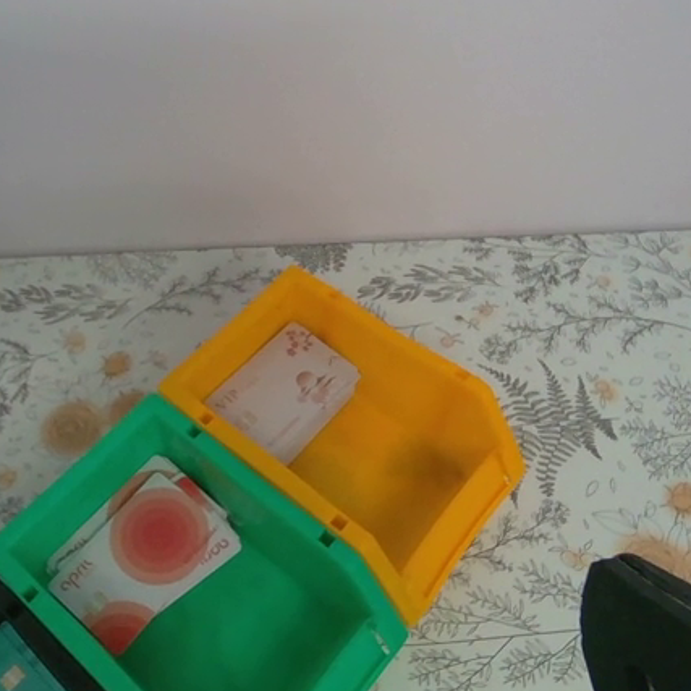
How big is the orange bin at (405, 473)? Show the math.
Physical span ≈ 18.2 cm
Edge pixels: (242, 312), (477, 532)
Apparent span = √((477 - 242)² + (532 - 312)²) = 322 px
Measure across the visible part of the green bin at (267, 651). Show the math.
Physical span ≈ 12.0 cm
Edge pixels: (105, 690), (297, 506)
Apparent span = √((297 - 105)² + (690 - 506)²) = 266 px
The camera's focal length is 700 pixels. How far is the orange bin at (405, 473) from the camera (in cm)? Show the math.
Depth = focal length × physical span / apparent span = 700 × 18.2 / 322 = 39.6 cm
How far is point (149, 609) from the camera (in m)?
0.361
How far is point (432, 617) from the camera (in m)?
0.390
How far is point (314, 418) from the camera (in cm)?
42.3
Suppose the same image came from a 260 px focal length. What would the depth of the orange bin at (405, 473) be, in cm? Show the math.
Depth = focal length × physical span / apparent span = 260 × 18.2 / 322 = 14.7 cm
